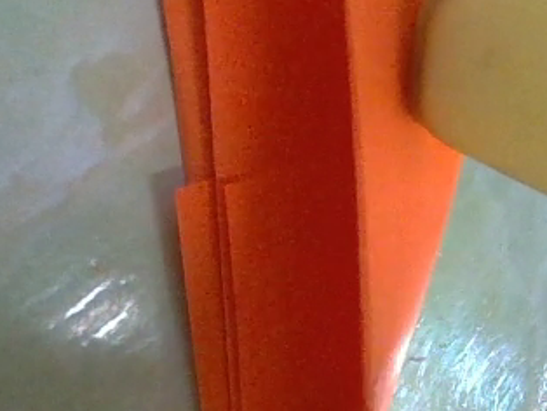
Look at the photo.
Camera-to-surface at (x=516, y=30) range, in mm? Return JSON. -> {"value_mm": 62}
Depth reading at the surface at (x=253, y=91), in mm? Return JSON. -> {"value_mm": 73}
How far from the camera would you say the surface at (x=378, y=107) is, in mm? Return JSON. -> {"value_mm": 80}
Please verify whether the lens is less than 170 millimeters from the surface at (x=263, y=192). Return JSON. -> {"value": true}
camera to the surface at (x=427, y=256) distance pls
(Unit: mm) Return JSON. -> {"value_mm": 98}
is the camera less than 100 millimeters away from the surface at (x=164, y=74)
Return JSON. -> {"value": true}
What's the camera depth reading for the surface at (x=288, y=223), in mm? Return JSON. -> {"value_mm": 78}
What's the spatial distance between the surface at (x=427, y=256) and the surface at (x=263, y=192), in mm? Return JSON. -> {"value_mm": 33}
